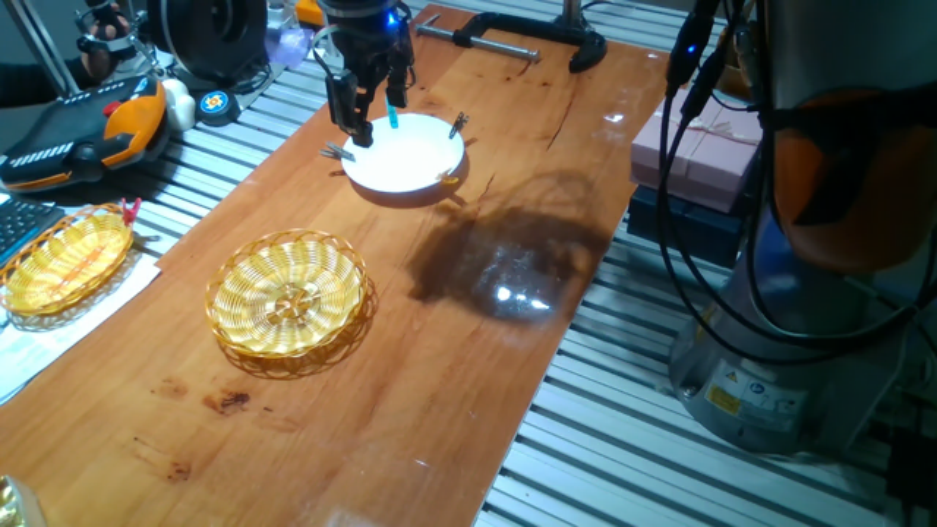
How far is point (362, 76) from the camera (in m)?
0.74
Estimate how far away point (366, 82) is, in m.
0.75
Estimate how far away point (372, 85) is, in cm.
75.3
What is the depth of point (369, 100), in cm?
75.7
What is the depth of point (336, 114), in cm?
75.0
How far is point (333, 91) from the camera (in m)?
0.73
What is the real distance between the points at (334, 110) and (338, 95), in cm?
2.2
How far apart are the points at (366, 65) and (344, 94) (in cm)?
4.7
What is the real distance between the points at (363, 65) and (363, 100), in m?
0.04
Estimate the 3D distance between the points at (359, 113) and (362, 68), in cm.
5.1
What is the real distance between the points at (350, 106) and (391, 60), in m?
0.08
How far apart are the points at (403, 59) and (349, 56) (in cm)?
11.7
